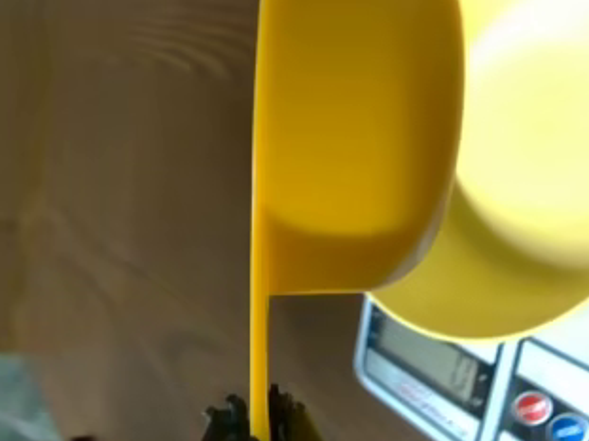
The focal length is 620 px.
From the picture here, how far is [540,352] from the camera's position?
21.4 centimetres

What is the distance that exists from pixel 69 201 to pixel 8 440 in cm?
48.4

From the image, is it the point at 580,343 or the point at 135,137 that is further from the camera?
the point at 135,137

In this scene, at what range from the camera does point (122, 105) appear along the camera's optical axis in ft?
1.976

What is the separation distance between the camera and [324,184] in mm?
94

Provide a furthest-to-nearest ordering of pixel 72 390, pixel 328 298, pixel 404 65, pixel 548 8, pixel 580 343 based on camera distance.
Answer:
pixel 72 390 > pixel 328 298 > pixel 580 343 > pixel 548 8 > pixel 404 65

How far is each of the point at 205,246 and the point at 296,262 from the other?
1.176 ft

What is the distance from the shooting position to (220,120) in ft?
1.449

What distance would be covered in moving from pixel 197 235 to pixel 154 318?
0.101 metres

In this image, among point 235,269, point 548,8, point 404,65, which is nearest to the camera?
point 404,65

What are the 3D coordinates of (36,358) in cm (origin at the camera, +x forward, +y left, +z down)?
(80.9, 35.2, 18.9)

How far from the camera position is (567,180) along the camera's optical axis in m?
0.197

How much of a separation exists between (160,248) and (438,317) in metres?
0.367

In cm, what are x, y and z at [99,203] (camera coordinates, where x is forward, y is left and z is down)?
(63.7, 20.7, -1.8)

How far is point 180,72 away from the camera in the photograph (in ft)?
1.635

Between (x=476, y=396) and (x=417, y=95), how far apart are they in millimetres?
172

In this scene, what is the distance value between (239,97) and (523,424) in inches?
11.13

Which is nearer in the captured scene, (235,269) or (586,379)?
(586,379)

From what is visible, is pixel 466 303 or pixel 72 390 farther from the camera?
pixel 72 390

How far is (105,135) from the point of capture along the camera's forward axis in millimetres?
639

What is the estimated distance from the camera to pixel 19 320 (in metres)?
0.899

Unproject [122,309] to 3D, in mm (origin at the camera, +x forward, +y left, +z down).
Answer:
(571, 164, 84)

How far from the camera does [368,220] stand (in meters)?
0.097
